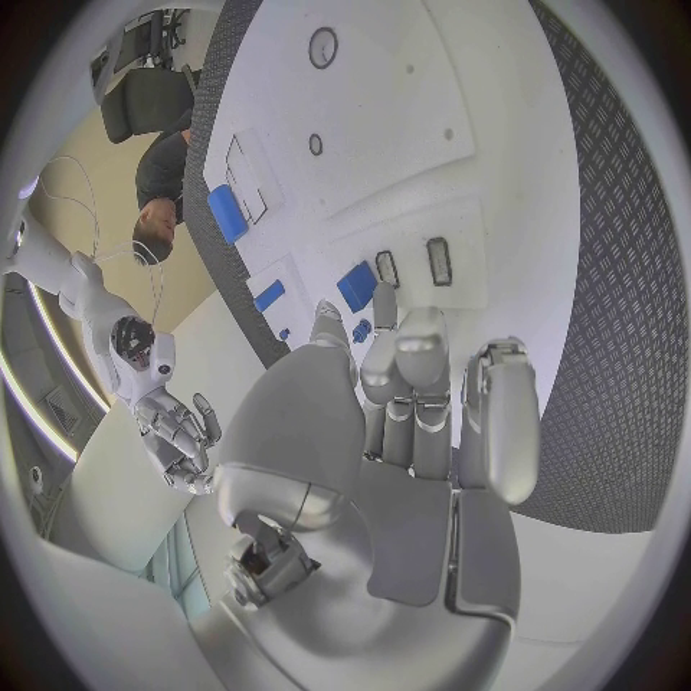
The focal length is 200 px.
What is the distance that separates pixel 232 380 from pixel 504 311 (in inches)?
66.09

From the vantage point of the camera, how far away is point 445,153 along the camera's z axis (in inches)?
2.64

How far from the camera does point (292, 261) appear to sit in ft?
0.652

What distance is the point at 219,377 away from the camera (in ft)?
4.333

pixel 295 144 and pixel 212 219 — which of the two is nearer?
pixel 295 144

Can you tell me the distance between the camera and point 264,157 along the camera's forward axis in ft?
0.440

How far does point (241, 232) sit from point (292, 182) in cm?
11.7

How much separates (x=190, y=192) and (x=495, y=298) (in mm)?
564

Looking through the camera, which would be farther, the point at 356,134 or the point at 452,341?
the point at 452,341

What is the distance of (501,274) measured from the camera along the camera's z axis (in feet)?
0.278

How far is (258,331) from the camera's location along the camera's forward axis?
18.29 inches

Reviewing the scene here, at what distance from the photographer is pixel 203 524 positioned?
104.6 cm

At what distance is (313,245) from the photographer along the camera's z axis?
0.167 m

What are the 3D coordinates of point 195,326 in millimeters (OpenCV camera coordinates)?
(-1111, -127, 1159)

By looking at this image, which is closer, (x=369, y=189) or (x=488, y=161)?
(x=488, y=161)

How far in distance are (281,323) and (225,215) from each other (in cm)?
14.6

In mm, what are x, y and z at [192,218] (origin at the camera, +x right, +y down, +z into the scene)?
(-417, -277, 380)

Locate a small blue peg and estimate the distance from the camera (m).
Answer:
[363, 330], 0.182 m
